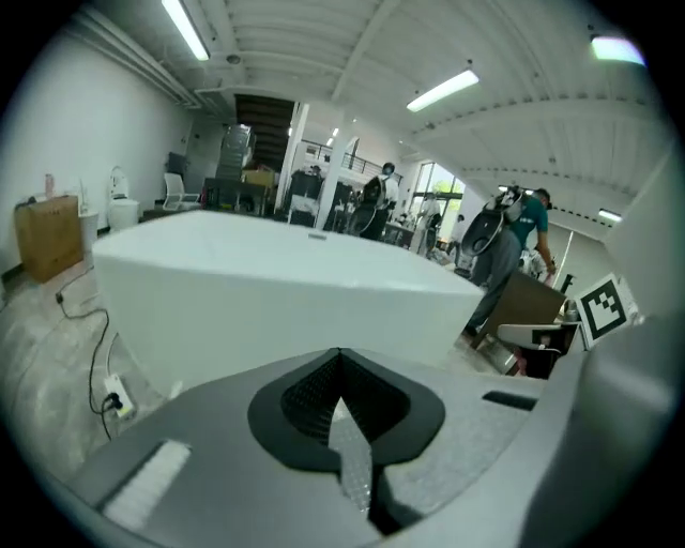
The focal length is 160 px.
Where in the image do you see the tub, and how far from the camera (in centimeters)?

<268, 288>, 30.7 cm

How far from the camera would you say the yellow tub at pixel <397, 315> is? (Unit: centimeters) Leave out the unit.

Not in view.

Point <295, 183> — depth? (Unit: centimeters) Leave out the unit.

282.9

